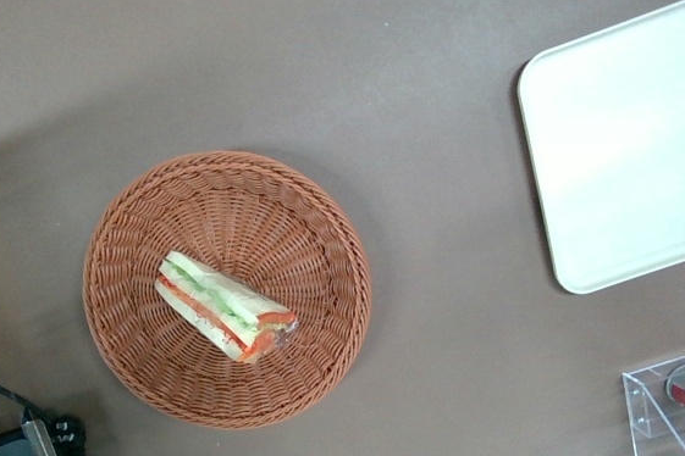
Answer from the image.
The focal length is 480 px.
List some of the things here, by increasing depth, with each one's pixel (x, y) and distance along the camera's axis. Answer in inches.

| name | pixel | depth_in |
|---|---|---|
| wrapped sandwich | [246, 324] | 16.7 |
| white tray | [603, 111] | 19.4 |
| brown wicker basket | [259, 221] | 19.8 |

